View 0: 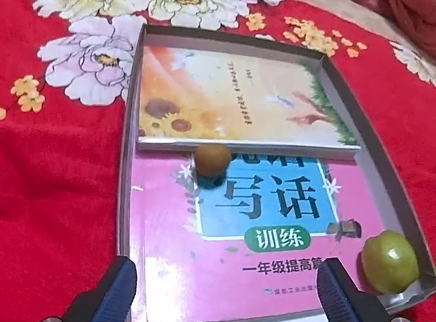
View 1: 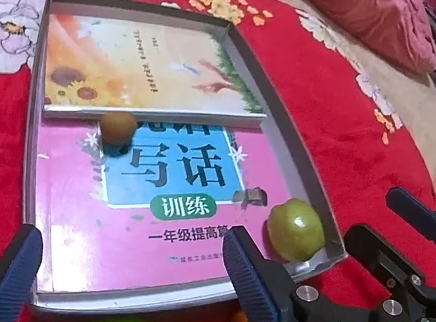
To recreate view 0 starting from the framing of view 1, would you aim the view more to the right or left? Left.
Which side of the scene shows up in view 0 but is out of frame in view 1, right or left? Left.
